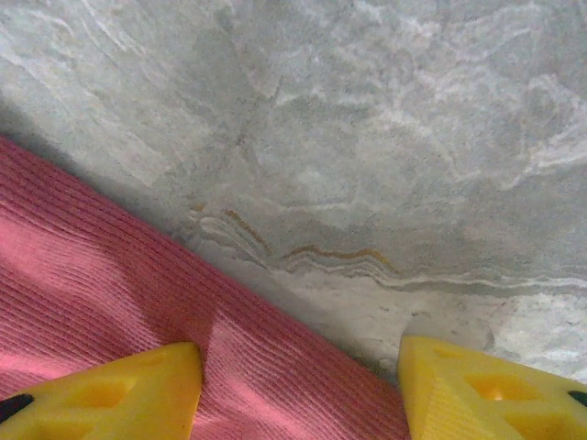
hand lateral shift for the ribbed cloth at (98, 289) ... left 4.6 cm
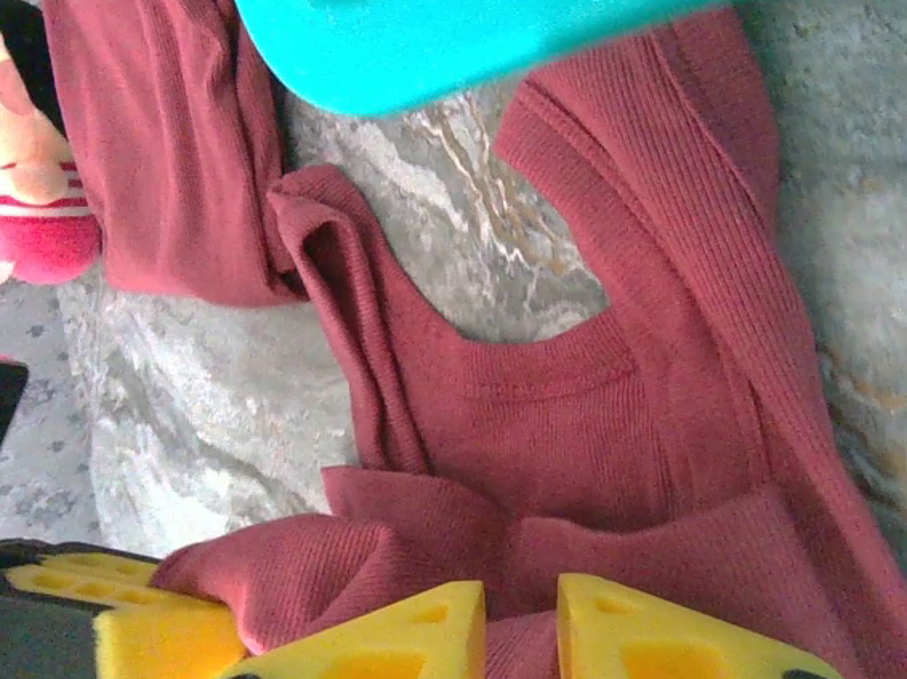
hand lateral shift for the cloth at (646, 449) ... right 3.6 cm
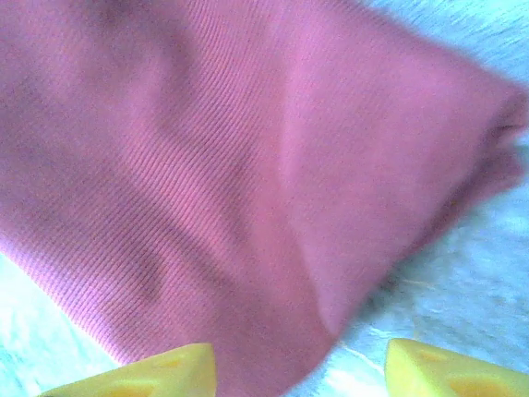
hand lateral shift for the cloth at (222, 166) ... left 2.9 cm
